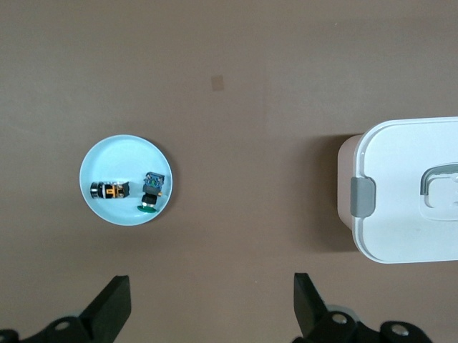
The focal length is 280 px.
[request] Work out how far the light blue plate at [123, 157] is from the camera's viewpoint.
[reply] 564 mm.
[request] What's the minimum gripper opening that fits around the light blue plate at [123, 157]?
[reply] 186 mm.
